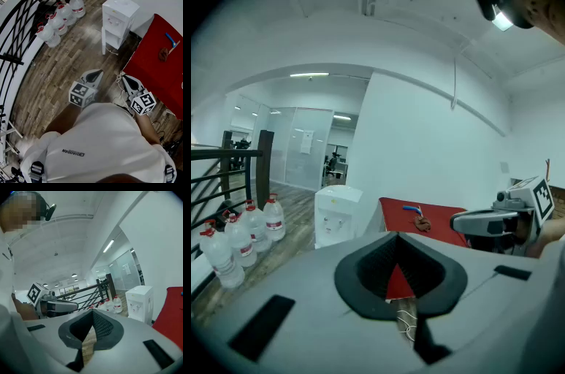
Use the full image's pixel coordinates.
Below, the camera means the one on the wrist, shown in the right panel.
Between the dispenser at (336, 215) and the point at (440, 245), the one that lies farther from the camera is the dispenser at (336, 215).
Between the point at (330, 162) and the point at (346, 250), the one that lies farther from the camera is the point at (330, 162).
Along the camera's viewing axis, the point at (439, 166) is 1.18m out.
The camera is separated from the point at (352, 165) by 1.13m.
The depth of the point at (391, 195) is 1.21m.
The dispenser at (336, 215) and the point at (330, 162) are 4.53m apart.
